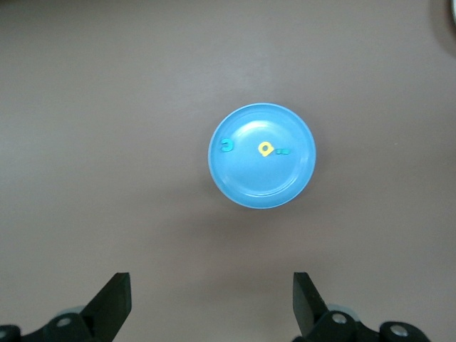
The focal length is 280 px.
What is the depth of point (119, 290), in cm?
13.5
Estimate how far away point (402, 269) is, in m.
0.572
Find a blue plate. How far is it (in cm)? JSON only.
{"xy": [261, 156], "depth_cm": 52.9}
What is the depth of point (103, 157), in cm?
54.4
